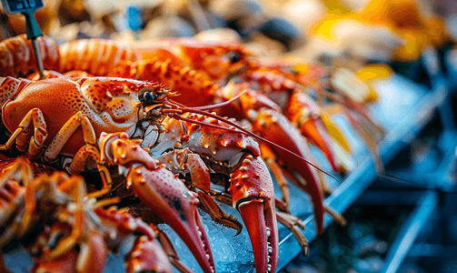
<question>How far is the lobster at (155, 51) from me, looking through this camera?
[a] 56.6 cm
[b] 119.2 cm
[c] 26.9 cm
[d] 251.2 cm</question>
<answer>[a]</answer>
